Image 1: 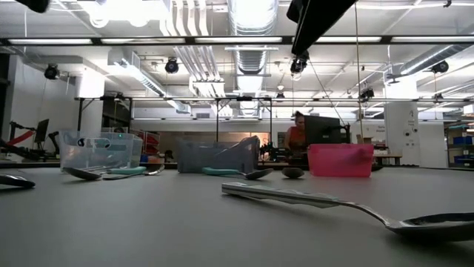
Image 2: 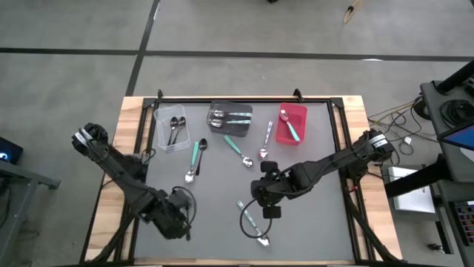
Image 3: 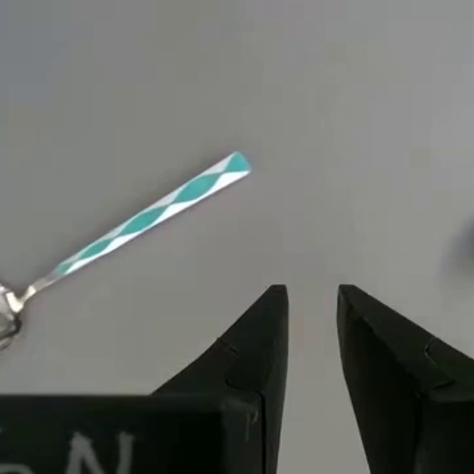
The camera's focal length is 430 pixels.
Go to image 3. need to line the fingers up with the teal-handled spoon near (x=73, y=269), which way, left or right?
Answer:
left
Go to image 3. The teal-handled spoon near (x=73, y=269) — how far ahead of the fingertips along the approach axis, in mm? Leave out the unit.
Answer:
116
